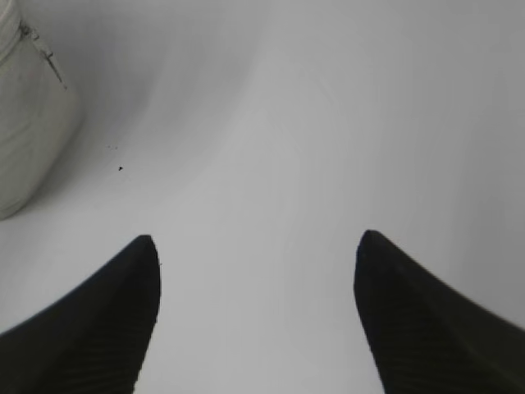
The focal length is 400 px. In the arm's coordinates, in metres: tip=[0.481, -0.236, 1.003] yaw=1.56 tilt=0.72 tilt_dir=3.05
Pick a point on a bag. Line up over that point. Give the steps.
Bag: pixel (29, 122)
Going straight down, the gripper lands at: (235, 290)
Error right in the image ~ -0.138 m
Error up in the image ~ 0.106 m
Image right, in the arm's axes = (cos(yaw), sin(yaw)) = (cos(1.56), sin(1.56)) = (0.011, 1.000)
Image up, in the arm's axes = (-sin(yaw), cos(yaw)) = (-1.000, 0.011)
Move = error right * image right + error up * image up = -0.138 * (0.011, 1.000) + 0.106 * (-1.000, 0.011) = (-0.108, -0.137) m
Goal = tip + move = (0.481, -0.236) + (-0.108, -0.137) = (0.373, -0.373) m
Length of the move = sqrt((-0.108)**2 + (-0.137)**2) = 0.174 m
Lined up before the move (within 0.02 m)? 0.174 >= 0.02, so no
